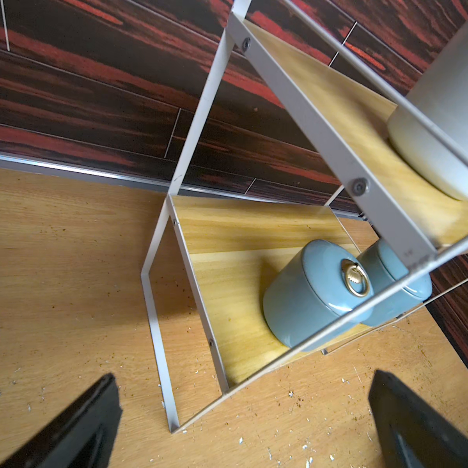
Please report the distance between the fingertips and the blue canister at x=322, y=285. In millimetres, please. Number only.
126

